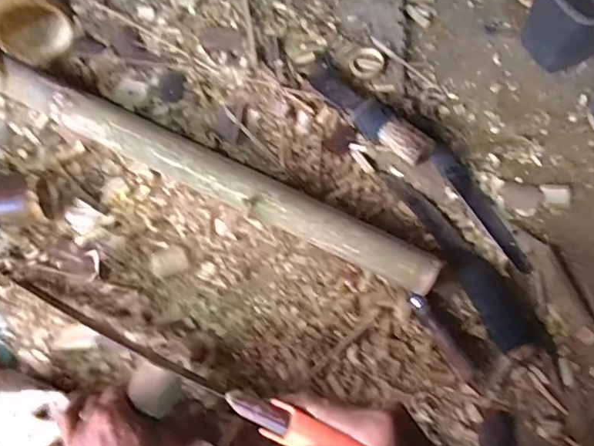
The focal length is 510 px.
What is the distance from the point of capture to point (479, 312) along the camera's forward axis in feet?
1.980

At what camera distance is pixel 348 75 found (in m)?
0.749

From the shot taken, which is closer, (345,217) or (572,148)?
(345,217)

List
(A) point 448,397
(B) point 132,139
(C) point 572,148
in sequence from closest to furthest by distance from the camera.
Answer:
(A) point 448,397
(B) point 132,139
(C) point 572,148

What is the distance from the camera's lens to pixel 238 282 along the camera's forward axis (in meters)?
0.627

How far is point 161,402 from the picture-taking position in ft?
1.622

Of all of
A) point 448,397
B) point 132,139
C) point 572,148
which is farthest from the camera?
point 572,148

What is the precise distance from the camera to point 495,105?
0.731m

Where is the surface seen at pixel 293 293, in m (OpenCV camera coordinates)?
(-0.003, 0.086, 0.625)

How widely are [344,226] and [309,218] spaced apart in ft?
0.142

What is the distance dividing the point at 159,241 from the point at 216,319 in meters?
0.124

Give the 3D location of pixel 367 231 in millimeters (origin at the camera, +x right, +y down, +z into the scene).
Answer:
(85, 9, 596)

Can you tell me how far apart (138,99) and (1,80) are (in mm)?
315

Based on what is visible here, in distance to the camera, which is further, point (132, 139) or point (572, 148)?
point (572, 148)

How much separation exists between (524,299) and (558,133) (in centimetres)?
26.3

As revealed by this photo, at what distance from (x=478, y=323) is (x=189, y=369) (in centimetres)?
34.3

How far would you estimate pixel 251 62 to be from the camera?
2.441 feet

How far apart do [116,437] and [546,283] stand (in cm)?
50.8

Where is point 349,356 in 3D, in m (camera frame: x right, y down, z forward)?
(0.062, 0.157, 0.594)

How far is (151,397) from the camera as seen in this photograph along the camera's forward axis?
0.493m

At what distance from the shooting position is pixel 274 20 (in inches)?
30.80

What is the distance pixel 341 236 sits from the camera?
1.948ft
